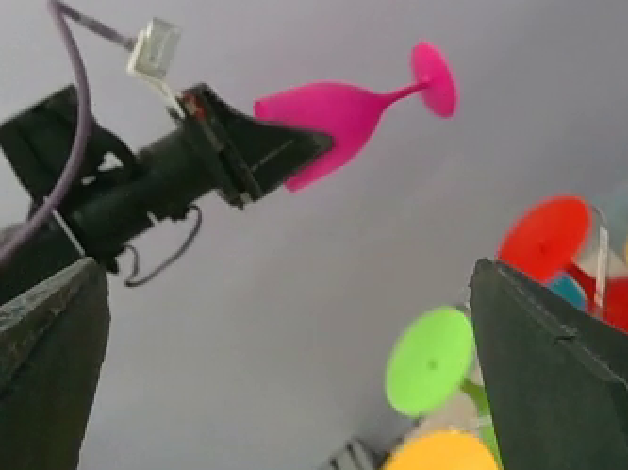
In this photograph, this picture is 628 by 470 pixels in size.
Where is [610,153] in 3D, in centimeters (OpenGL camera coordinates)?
(39.8, 10.9, -98.5)

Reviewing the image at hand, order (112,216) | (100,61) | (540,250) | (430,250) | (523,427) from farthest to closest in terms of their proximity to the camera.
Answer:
(430,250), (100,61), (112,216), (540,250), (523,427)

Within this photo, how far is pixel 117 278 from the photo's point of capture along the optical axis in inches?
34.59

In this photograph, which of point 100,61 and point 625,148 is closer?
point 100,61

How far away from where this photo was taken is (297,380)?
97.8 centimetres

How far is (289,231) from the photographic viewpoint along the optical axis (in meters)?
0.91

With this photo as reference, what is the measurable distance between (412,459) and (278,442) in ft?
1.97

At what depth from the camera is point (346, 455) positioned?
1.02 meters

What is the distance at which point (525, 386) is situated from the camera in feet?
0.38

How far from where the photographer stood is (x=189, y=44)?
0.82 metres

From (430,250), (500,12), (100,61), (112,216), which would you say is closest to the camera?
(112,216)

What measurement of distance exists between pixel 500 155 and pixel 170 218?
0.52 meters

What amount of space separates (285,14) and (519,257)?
0.47 meters

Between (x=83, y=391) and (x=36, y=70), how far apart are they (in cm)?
73.8

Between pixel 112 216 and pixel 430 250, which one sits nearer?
pixel 112 216

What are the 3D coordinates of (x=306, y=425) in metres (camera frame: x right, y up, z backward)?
(-0.010, -0.250, -1.002)

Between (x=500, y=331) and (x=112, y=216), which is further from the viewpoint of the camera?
(x=112, y=216)

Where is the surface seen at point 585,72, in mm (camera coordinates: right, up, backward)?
(352, 210, -943)

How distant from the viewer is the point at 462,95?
2.993 ft

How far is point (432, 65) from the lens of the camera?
65.0cm

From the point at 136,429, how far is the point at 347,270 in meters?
0.33

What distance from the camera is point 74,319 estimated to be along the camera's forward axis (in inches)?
4.93

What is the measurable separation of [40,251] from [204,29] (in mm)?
390
